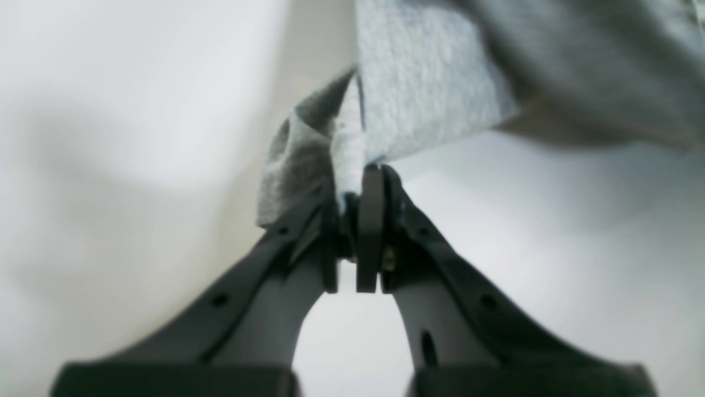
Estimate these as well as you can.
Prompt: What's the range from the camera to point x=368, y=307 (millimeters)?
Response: Point x=368, y=307 sits about 142 mm away.

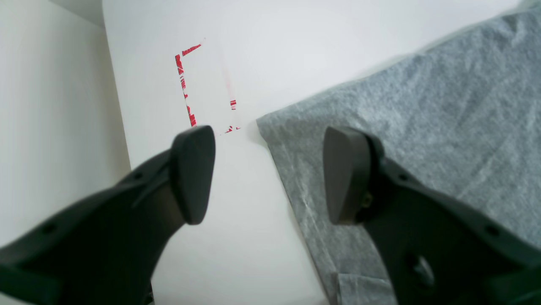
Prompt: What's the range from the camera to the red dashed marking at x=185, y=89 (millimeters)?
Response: The red dashed marking at x=185, y=89 sits about 371 mm away.

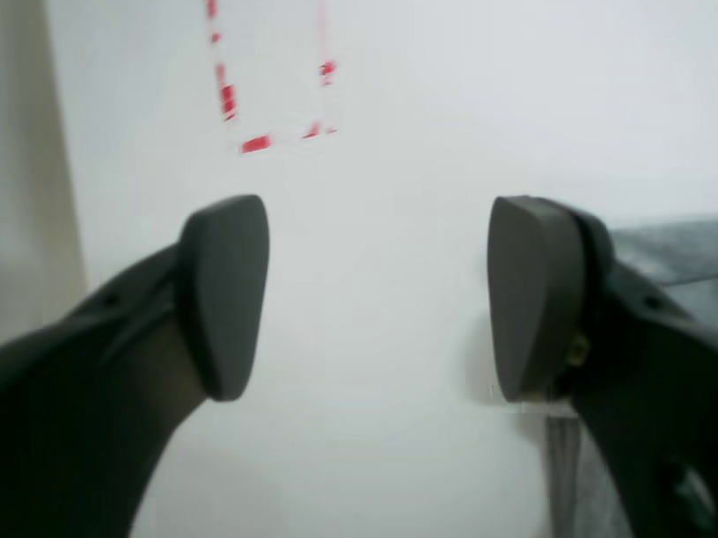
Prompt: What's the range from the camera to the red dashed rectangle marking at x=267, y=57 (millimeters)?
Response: The red dashed rectangle marking at x=267, y=57 sits about 316 mm away.

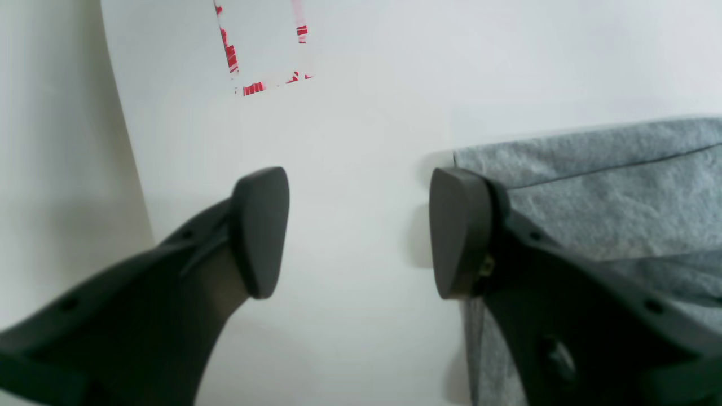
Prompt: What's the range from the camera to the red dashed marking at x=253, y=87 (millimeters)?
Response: The red dashed marking at x=253, y=87 sits about 283 mm away.

